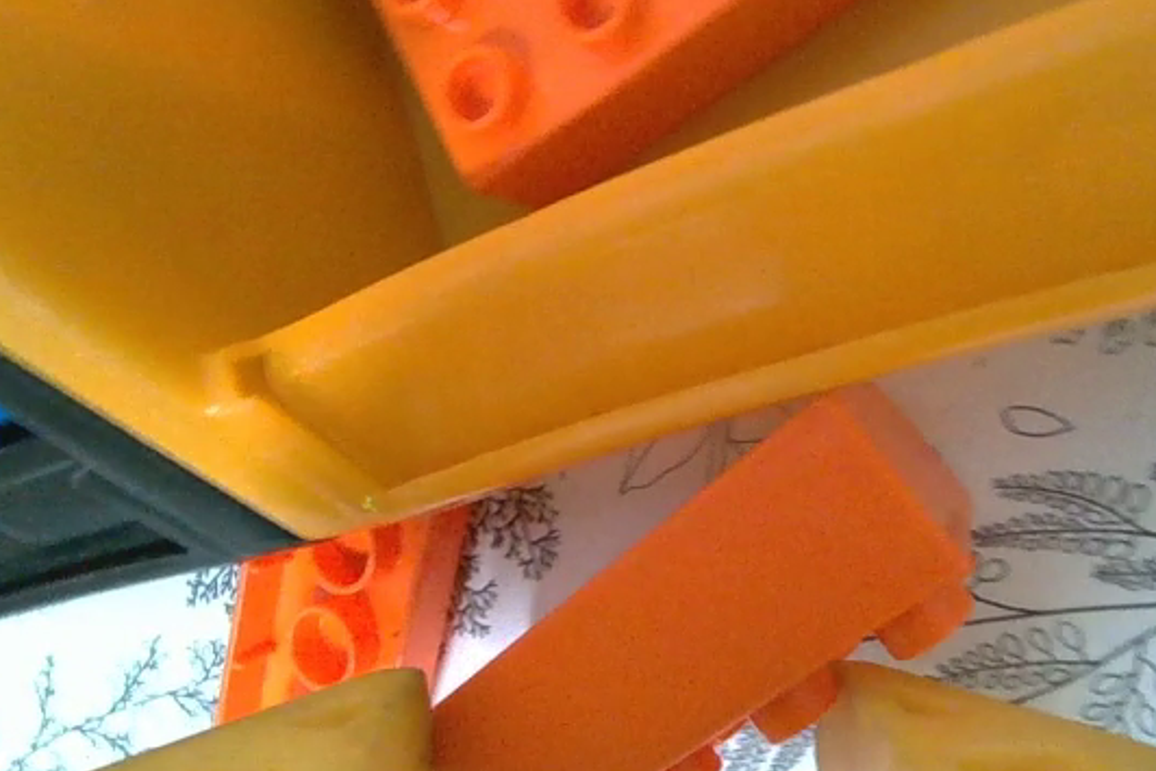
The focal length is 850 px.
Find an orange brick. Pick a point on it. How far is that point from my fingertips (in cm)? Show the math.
Where the fingertips would meet: pixel (627, 704), depth ≈ 9.3 cm
Orange brick: pixel (720, 580), depth ≈ 8.6 cm
Ahead = object depth - fingertip depth = 8.6 - 9.3 = -0.7 cm
Right of the fingertips ≈ 0.9 cm
Down from the fingertips ≈ -1.5 cm
Straight-line distance = √(ahead² + right² + down²) = √((-0.7)² + 0.9² + (-1.5)²) = 1.9 cm
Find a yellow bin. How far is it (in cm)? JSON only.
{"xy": [785, 276], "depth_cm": 6.7}
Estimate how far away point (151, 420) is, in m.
0.08
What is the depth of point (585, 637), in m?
0.09
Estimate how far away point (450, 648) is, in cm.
13.0
